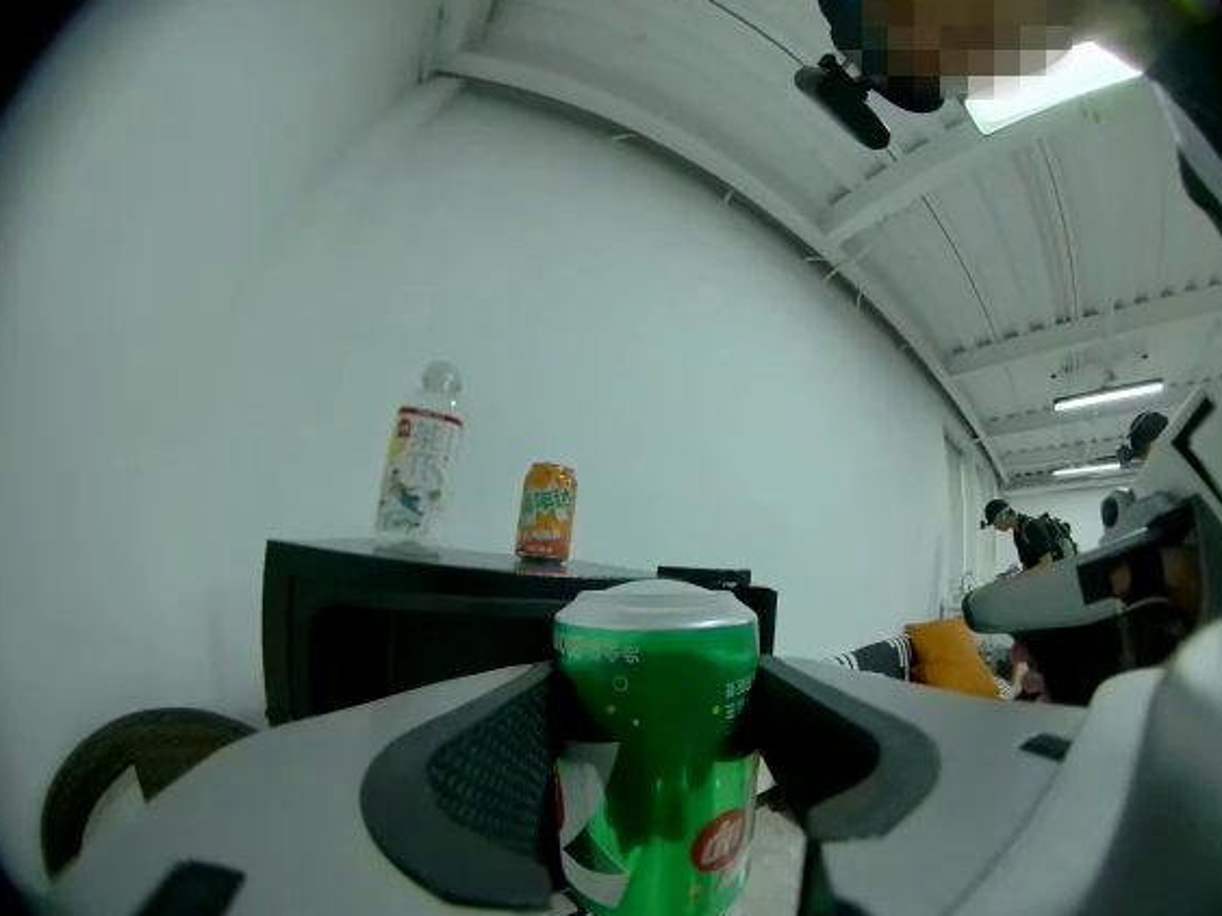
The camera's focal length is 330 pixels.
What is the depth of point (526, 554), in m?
0.355
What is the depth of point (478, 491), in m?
0.715
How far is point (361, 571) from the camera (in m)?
0.161
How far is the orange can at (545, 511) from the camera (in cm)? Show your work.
Actual size ≈ 6.2 cm
Endpoints: (519, 508), (573, 515)
Size in the image = sqrt((573 - 519)^2 + (515 - 508)^2) = 54 px
Distance from the camera = focal length * actual size / size in the image = 330 * 6.2 / 54 = 37.9 cm
